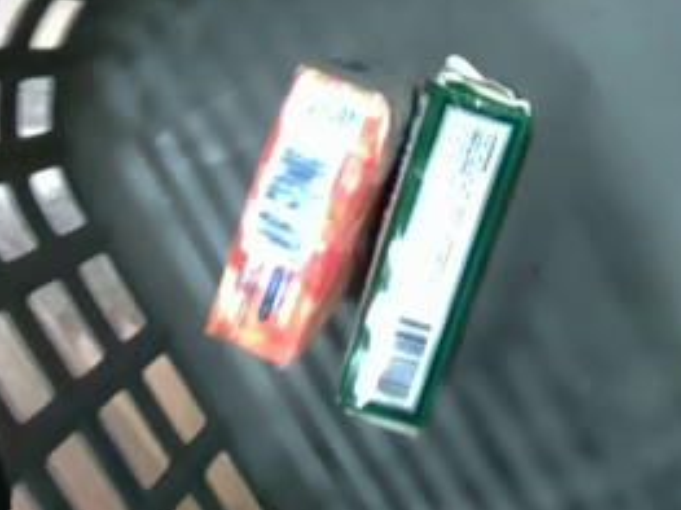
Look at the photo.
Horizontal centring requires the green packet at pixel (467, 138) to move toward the left.
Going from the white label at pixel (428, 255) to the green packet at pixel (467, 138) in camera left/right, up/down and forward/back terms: 1.0 cm right, 3.0 cm up and 0.6 cm back.
